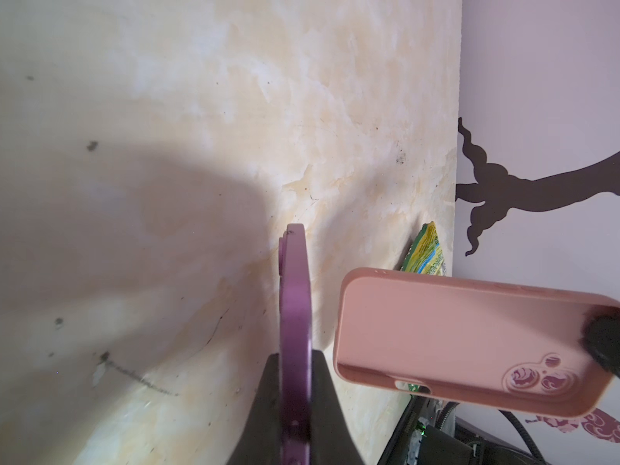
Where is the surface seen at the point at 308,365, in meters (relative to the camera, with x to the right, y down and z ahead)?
(-0.001, 0.029, 0.062)

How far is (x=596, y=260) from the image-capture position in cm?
45.1

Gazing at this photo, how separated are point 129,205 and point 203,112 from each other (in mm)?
44

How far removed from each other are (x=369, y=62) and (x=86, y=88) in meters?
0.19

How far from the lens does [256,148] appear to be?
12.3 centimetres

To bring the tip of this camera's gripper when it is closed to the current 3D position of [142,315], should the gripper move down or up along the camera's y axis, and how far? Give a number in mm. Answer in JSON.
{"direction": "up", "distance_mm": 19}

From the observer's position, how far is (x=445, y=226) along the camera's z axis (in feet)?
1.43

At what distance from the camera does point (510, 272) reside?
1.716ft

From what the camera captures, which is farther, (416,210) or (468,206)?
(468,206)

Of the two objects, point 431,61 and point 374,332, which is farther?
point 431,61

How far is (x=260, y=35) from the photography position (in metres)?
0.12

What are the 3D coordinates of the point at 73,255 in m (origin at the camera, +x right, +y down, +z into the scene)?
(-0.071, 0.006, 0.073)

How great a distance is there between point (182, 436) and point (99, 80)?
0.419 ft

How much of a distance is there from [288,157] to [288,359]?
0.341 ft

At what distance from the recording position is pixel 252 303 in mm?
130

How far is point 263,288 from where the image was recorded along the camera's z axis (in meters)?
0.14

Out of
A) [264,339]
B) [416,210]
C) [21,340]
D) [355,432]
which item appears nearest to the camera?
[21,340]

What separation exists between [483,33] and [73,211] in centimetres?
62.5

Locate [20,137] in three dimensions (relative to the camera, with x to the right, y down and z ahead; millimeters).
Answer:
(-76, -23, 62)

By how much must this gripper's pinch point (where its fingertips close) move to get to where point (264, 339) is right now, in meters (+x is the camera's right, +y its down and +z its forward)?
(-0.017, 0.006, 0.043)

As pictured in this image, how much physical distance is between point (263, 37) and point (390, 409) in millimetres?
346

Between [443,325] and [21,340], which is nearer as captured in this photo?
[21,340]

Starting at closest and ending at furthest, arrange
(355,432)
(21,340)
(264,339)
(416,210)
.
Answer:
(21,340)
(264,339)
(355,432)
(416,210)

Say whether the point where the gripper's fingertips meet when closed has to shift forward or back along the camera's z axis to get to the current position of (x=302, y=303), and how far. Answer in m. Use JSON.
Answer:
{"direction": "back", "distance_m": 0.034}

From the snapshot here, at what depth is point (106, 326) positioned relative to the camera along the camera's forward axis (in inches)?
3.22

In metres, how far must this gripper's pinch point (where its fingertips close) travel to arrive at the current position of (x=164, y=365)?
0.05

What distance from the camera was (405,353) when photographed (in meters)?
0.17
